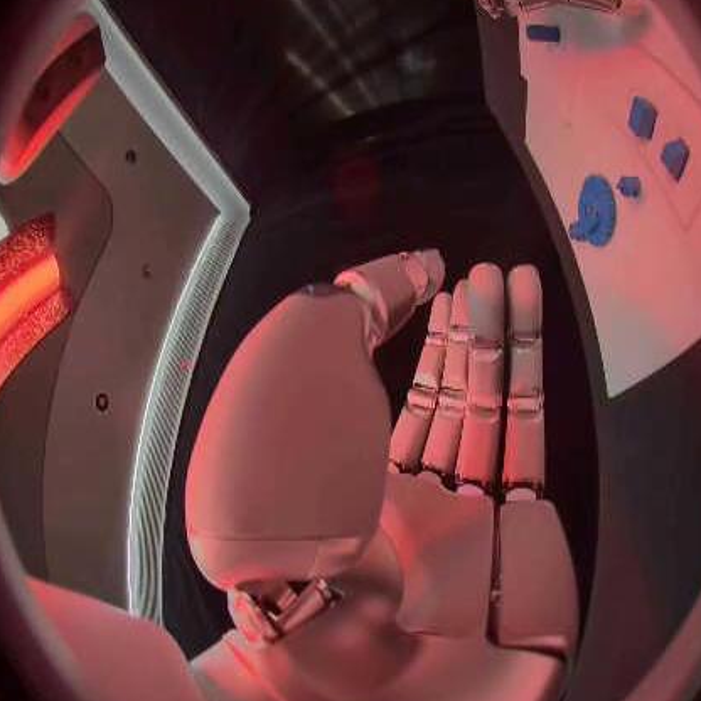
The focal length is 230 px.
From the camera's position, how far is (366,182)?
88.2cm

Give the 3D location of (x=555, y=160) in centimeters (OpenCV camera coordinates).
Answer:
(27.8, -21.0, 18.9)

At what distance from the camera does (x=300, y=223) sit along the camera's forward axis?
1068 millimetres

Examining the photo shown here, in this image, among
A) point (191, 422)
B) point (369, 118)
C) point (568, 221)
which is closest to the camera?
point (568, 221)

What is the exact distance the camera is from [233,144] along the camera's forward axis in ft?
4.342

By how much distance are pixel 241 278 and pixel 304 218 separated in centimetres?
50.1

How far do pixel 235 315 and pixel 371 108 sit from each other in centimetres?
111.1

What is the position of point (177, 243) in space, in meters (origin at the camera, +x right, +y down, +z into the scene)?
(-1.254, -0.594, 1.319)

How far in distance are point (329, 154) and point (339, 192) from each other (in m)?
0.323

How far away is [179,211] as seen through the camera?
1319 mm

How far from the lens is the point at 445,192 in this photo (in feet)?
2.177

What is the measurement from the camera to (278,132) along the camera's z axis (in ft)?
3.658

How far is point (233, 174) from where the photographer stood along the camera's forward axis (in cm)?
152.9

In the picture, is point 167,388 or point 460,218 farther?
point 167,388

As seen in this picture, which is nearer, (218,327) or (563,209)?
(563,209)

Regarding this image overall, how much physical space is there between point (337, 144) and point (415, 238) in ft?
2.420

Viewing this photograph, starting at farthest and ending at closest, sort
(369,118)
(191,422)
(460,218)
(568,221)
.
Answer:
(191,422), (369,118), (460,218), (568,221)

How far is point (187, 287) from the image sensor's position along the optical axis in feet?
4.402

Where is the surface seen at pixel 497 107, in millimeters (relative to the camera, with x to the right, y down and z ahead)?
(330, -452, 335)

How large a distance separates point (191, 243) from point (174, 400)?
35.02 inches

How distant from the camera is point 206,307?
139.9 cm

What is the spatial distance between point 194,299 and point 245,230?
529mm
